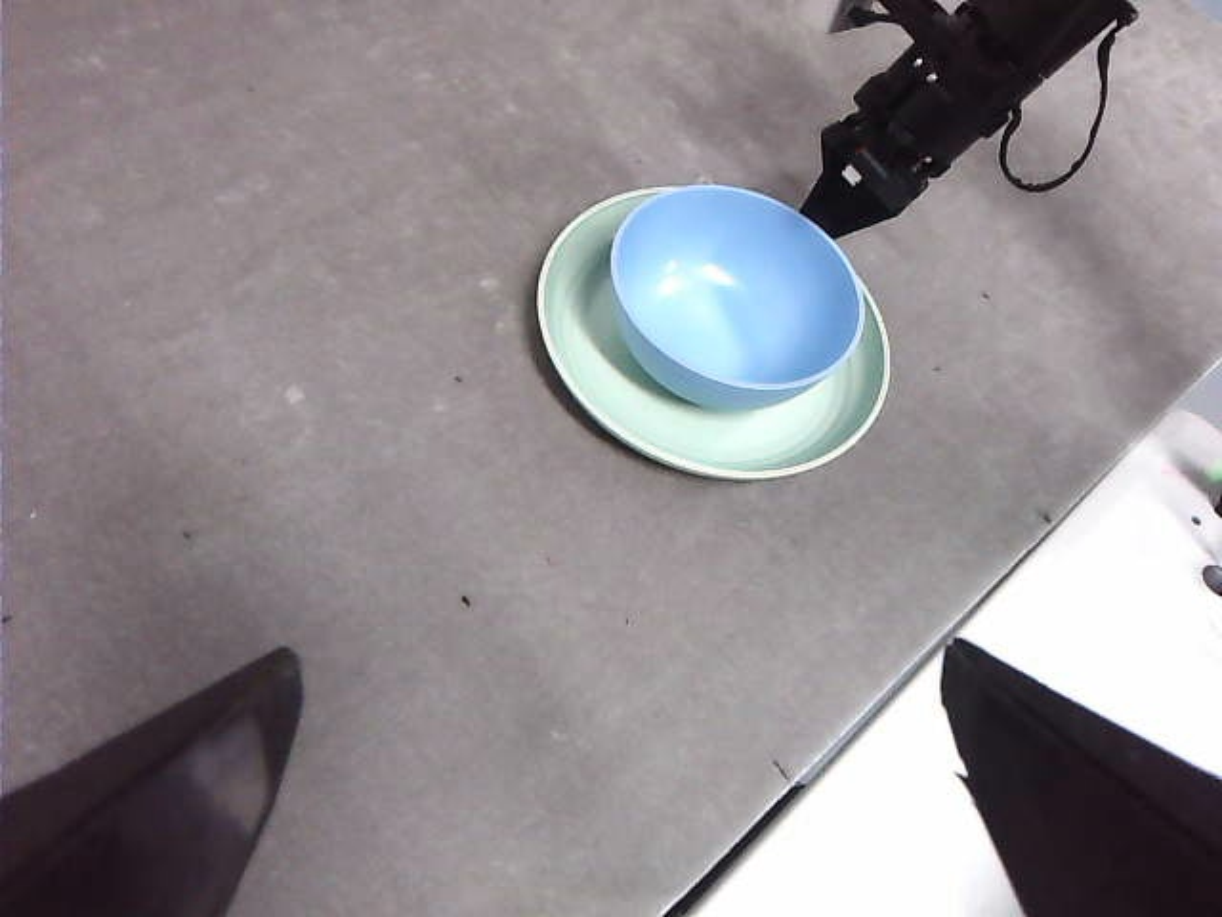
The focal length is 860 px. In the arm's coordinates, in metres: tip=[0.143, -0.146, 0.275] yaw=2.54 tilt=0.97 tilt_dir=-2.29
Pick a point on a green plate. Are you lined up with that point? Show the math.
Green plate: at (590, 363)
Spot straight below the gripper: (516, 912)
Gap right in the picture ~ 0.022 m
Gap up in the picture ~ 0.260 m
Picture right, in the arm's axes = (cos(yaw), sin(yaw)) = (cos(2.54), sin(2.54)) = (-0.824, 0.566)
Picture up, in the arm's axes = (-sin(yaw), cos(yaw)) = (-0.566, -0.824)
Move = gap right * picture right + gap up * picture up = 0.022 * (-0.824, 0.566) + 0.260 * (-0.566, -0.824) = (-0.165, -0.202) m
Target = tip + move = (0.143, -0.146) + (-0.165, -0.202) = (-0.022, -0.348) m
Length of the move = sqrt((-0.165)**2 + (-0.202)**2) = 0.261 m
Lined up (within 0.02 m)? 0.261 >= 0.02, so no
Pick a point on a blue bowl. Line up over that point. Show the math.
Blue bowl: at (736, 289)
Spot straight below the gripper: (516, 912)
Gap right in the picture ~ 0.108 m
Gap up in the picture ~ 0.330 m
Picture right, in the arm's axes = (cos(yaw), sin(yaw)) = (cos(2.54), sin(2.54)) = (-0.824, 0.566)
Picture up, in the arm's axes = (-sin(yaw), cos(yaw)) = (-0.566, -0.824)
Move = gap right * picture right + gap up * picture up = 0.108 * (-0.824, 0.566) + 0.330 * (-0.566, -0.824) = (-0.276, -0.211) m
Target = tip + move = (0.143, -0.146) + (-0.276, -0.211) = (-0.133, -0.357) m
Length of the move = sqrt((-0.276)**2 + (-0.211)**2) = 0.347 m
Lined up before the move (within 0.02 m)? 0.347 >= 0.02, so no
